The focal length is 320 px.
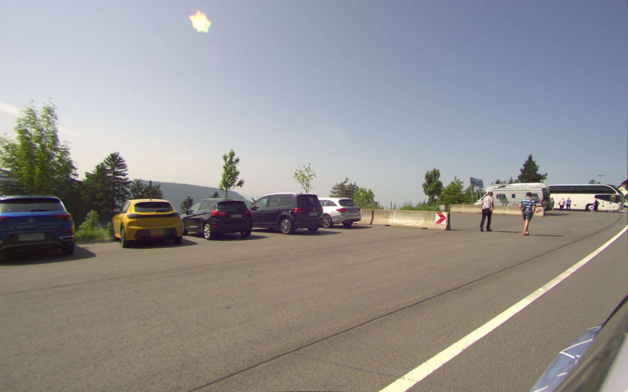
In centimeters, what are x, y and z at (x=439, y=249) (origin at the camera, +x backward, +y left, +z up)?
(-906, -362, -153)

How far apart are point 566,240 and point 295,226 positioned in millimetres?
9627

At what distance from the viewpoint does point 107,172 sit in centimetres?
7712

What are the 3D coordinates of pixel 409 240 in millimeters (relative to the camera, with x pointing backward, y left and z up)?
(-10797, -3296, -1548)

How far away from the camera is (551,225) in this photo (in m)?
17.6

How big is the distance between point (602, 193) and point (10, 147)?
182ft

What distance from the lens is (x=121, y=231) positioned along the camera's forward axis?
10082 millimetres

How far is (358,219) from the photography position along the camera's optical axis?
1575 cm

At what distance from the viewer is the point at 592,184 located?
41.4m

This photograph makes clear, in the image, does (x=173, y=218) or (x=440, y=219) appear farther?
(x=440, y=219)

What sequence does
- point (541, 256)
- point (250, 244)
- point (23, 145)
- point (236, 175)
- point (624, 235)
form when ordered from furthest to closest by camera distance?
point (236, 175) > point (624, 235) > point (23, 145) > point (250, 244) > point (541, 256)

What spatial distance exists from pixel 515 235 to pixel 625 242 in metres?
3.10

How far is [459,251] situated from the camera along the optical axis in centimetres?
880

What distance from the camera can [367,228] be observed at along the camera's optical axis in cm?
1490

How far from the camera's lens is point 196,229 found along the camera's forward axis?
12367 mm

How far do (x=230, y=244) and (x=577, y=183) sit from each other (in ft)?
163

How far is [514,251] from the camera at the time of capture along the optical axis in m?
8.74

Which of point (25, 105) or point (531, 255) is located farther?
point (25, 105)

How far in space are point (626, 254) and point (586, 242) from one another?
270 centimetres

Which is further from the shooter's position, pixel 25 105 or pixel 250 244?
pixel 25 105

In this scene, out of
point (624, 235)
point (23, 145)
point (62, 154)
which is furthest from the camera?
point (624, 235)

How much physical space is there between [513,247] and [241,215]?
8.77 meters

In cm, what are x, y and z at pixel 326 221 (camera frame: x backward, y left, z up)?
(-1568, -79, -135)
